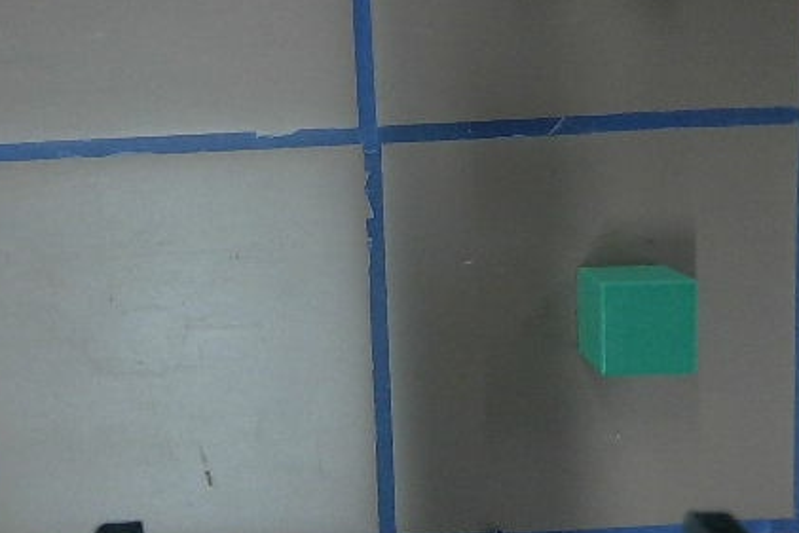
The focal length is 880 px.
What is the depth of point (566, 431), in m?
0.505
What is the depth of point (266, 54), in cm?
48.3
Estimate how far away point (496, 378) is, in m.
0.502
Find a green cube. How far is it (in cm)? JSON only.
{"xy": [634, 308], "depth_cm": 44.6}
